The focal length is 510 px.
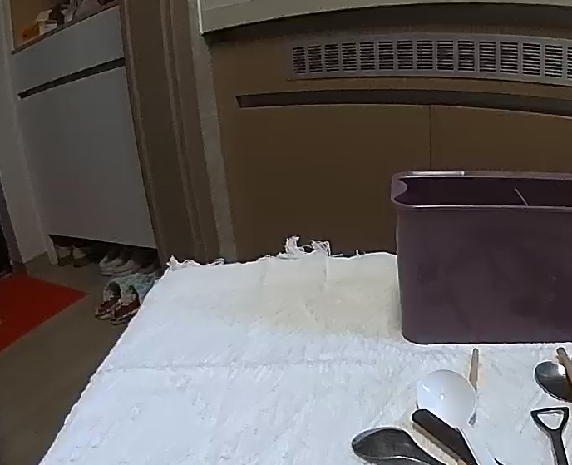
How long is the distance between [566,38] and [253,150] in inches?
27.51

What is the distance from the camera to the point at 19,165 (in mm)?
2118

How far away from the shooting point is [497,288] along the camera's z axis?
32.7 centimetres

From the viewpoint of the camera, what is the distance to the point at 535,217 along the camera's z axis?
303 millimetres

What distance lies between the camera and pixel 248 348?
0.380 metres

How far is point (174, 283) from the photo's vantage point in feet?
1.668

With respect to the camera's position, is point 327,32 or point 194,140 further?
point 194,140

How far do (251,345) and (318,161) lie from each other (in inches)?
28.84

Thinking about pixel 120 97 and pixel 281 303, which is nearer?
pixel 281 303

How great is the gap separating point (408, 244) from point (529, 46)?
0.610 metres

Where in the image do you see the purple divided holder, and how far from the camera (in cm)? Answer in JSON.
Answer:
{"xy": [523, 259], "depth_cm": 31.5}

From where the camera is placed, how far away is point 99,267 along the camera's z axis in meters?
2.050

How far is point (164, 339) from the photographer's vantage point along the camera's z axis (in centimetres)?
41.0

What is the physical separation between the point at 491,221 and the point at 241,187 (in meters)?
0.944

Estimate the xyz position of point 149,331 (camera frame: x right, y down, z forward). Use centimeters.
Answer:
(-11.9, 8.1, 42.6)

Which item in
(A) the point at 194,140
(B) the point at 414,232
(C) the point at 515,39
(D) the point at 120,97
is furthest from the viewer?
(D) the point at 120,97

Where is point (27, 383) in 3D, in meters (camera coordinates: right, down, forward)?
(-0.777, 0.395, 1.325)

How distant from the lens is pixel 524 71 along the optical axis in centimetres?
76.5
